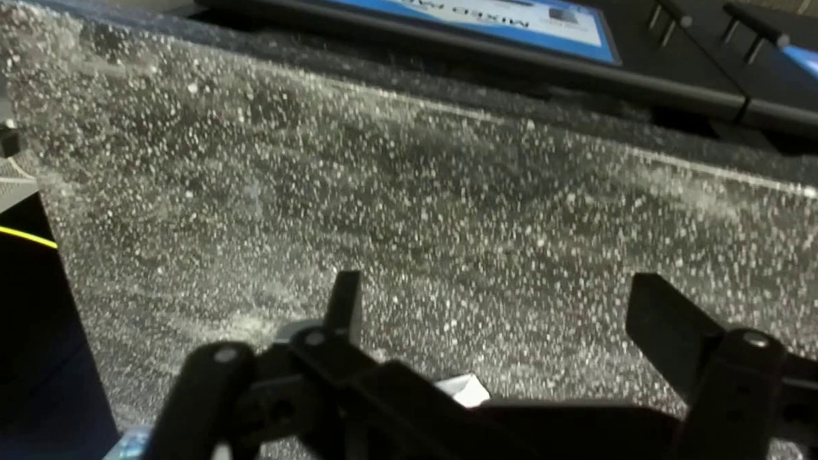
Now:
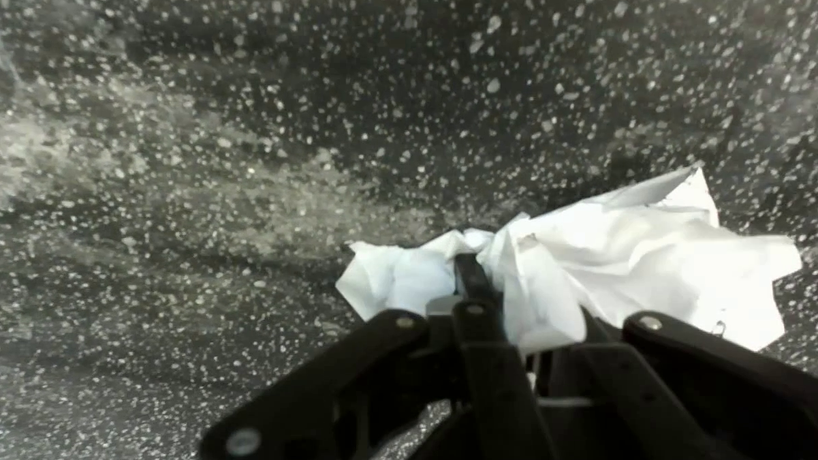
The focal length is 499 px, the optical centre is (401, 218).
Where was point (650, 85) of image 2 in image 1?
[524, 354]
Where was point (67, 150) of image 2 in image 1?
[268, 331]
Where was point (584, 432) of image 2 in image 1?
on the gripper
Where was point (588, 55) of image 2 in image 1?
[495, 340]
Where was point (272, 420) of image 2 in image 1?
on the gripper
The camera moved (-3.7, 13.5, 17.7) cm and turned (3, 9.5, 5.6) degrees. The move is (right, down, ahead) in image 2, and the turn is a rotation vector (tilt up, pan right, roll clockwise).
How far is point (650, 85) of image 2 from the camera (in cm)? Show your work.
Same point in image 1: (524, 354)
Lens distortion: small
Corrected for the turn = (524, 354) rotated by (-3, -9.5, -5.6) degrees = (454, 370)
Parallax in y = 370 - 85 = 285 px
Pixels from centre = 370 - 218 = 152 px
Depth = (focal length * move down - pixels from centre * move ahead) / parallax = (499 * 13.5 - 152 * 17.7) / 285 = (6736.5 - 2690.4) / 285 = 4046.1 / 285 = 14.2 cm
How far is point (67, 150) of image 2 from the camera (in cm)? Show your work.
Same point in image 1: (268, 331)
Lens distortion: small
Corrected for the turn = (268, 331) rotated by (-3, -9.5, -5.6) degrees = (186, 384)
Parallax in y = 384 - 150 = 234 px
Pixels from centre = 384 - 218 = 166 px
Depth = (focal length * move down - pixels from centre * move ahead) / parallax = (499 * 13.5 - 166 * 17.7) / 234 = (6736.5 - 2938.2) / 234 = 3798.3 / 234 = 16.2 cm
